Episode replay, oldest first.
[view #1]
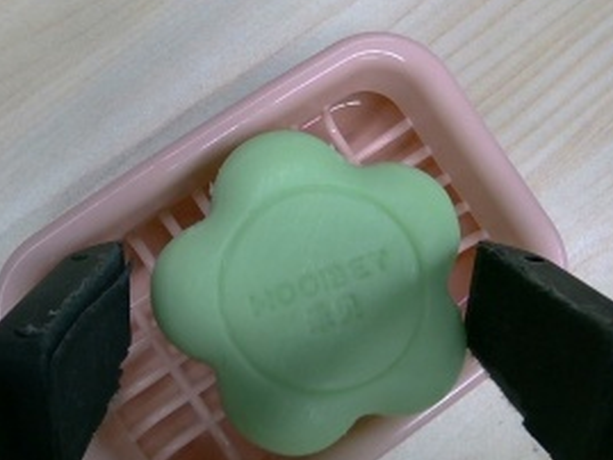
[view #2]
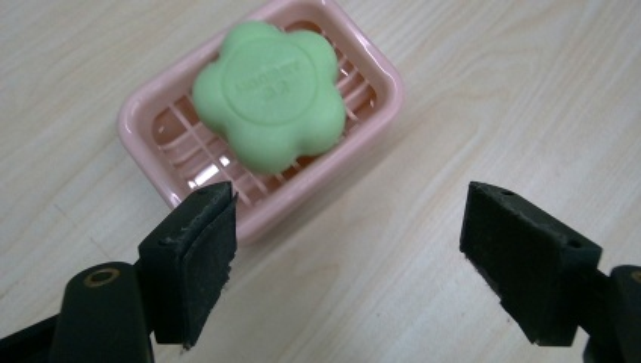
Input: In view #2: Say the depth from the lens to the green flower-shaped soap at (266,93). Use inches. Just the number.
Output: 5.2
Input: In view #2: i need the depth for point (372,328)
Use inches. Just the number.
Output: 6.6
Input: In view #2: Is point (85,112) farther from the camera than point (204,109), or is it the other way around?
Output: point (85,112)
